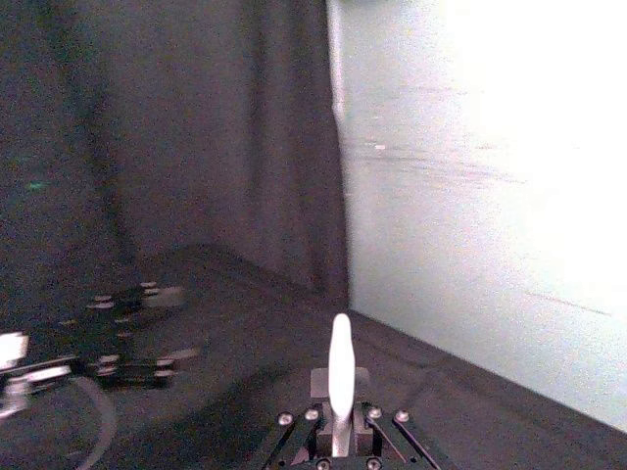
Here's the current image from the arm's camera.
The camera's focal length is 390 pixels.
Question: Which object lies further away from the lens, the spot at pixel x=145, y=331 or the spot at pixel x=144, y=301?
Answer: When the spot at pixel x=145, y=331 and the spot at pixel x=144, y=301 are compared by camera distance, the farther is the spot at pixel x=145, y=331.

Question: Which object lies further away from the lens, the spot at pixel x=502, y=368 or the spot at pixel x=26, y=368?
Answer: When the spot at pixel x=502, y=368 and the spot at pixel x=26, y=368 are compared by camera distance, the farther is the spot at pixel x=502, y=368.

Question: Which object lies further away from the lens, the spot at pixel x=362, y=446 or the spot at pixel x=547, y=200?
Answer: When the spot at pixel x=362, y=446 and the spot at pixel x=547, y=200 are compared by camera distance, the farther is the spot at pixel x=547, y=200.

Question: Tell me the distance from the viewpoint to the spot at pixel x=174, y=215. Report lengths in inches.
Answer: From where the picture was taken, the spot at pixel x=174, y=215 is about 32 inches away.

